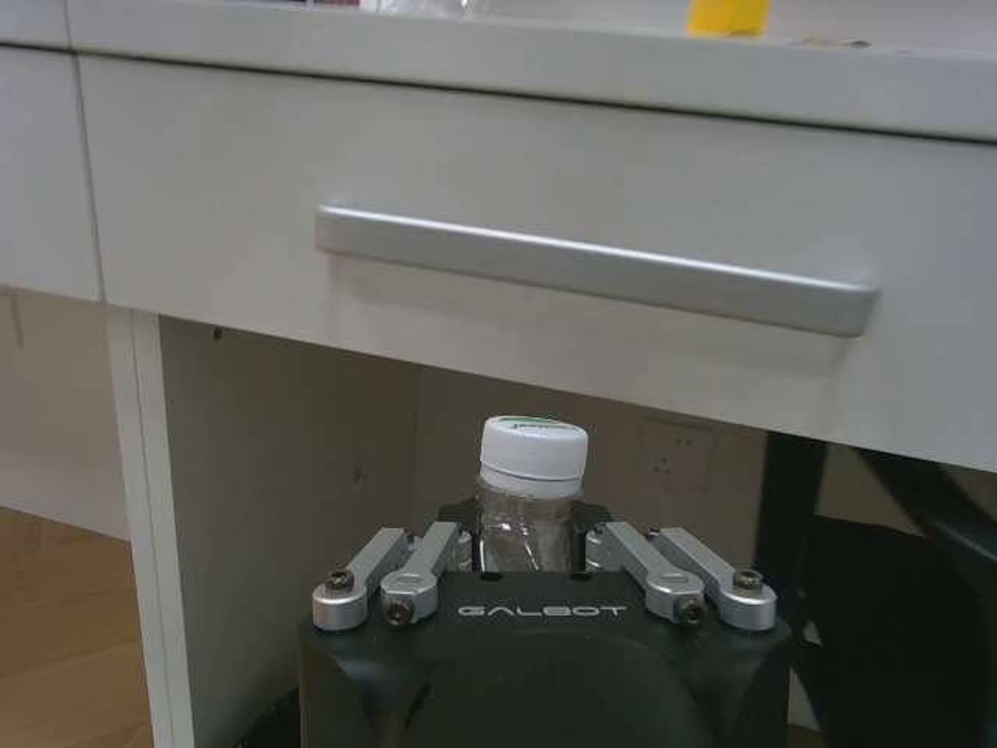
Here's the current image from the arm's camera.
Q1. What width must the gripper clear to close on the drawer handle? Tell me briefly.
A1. My estimate is 2.0 cm.

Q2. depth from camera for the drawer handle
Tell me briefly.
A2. It's roughly 24.3 cm from the lens.

